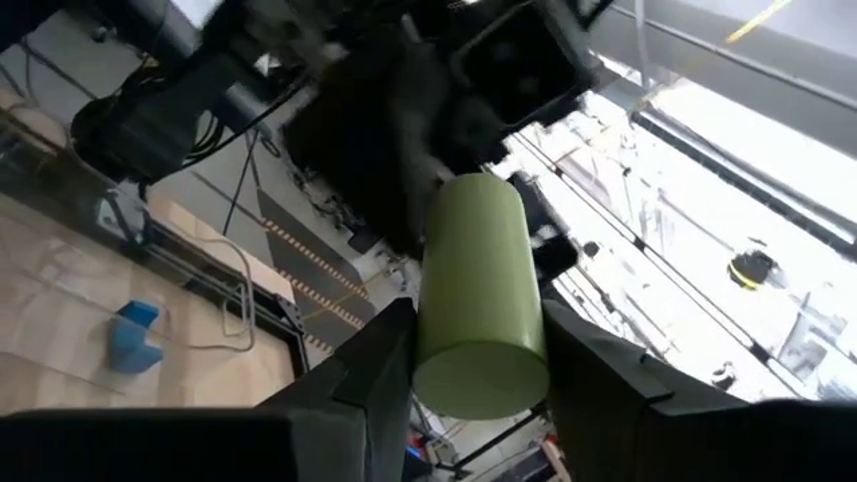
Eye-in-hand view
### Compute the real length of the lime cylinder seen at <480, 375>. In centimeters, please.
I'd guess 6.4 cm.

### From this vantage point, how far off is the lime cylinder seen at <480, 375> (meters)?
About 0.090 m from the camera.

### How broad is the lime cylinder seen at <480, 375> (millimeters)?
It's about 27 mm across.

